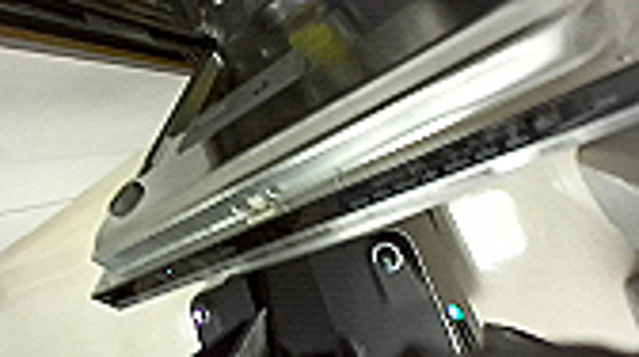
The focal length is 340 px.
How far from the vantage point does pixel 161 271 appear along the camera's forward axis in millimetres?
409

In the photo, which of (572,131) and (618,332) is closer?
(572,131)

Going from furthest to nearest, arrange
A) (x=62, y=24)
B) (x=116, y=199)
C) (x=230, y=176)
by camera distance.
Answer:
(x=62, y=24)
(x=116, y=199)
(x=230, y=176)

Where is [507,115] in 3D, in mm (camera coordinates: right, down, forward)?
(119, -40, 217)

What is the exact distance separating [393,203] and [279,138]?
4.10 inches

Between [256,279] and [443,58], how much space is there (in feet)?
2.48

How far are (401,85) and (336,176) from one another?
85 mm

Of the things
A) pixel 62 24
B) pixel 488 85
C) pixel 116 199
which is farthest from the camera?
pixel 62 24

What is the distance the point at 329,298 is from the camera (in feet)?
2.36

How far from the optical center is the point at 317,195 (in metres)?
0.29

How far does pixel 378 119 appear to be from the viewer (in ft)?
0.77

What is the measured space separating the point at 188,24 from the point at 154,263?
0.64 m

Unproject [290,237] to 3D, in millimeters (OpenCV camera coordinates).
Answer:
(-26, 55, 321)

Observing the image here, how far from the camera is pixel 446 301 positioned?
640mm

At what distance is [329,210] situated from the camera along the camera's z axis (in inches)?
11.43

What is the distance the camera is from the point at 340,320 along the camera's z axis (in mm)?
708

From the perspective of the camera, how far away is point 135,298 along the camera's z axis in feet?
1.47

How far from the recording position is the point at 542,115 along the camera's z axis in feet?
0.70

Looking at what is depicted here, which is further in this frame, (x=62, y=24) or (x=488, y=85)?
(x=62, y=24)

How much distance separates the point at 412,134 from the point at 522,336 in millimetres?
158

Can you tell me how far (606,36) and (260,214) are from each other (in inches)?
10.64

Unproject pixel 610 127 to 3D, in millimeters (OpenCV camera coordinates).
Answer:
(179, -32, 211)

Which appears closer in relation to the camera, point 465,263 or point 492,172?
point 492,172
